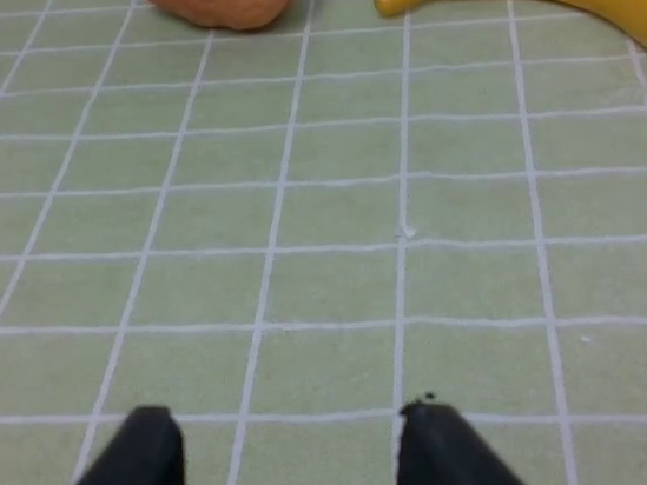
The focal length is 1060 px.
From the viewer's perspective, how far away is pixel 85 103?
43.2 centimetres

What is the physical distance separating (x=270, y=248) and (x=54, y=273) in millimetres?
72

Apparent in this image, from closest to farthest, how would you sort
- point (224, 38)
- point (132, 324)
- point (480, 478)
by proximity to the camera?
point (480, 478) < point (132, 324) < point (224, 38)

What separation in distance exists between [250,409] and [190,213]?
0.096m

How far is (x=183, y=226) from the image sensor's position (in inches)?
14.28

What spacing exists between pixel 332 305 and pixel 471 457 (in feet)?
0.733

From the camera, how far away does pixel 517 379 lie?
0.296m

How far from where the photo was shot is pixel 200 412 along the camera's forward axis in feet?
0.971

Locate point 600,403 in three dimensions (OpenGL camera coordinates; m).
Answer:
(0.073, -0.042, -0.287)

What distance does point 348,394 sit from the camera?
297mm

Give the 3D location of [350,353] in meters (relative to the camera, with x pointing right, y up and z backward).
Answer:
(0.008, -0.032, -0.309)

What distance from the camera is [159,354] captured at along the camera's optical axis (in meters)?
0.315

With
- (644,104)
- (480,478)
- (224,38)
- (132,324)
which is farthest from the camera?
(224,38)

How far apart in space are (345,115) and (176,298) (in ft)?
0.373

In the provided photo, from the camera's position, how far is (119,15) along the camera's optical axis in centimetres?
48.9

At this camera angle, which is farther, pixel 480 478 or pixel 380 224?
pixel 380 224

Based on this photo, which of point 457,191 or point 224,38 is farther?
point 224,38

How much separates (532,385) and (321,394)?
57 millimetres

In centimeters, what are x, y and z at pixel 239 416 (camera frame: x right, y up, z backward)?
(-2.3, -4.8, -29.3)

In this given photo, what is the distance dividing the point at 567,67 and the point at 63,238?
204 millimetres

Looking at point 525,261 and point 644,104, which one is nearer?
point 525,261

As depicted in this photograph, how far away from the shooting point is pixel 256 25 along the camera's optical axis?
1.491 feet

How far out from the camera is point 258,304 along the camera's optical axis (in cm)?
32.9
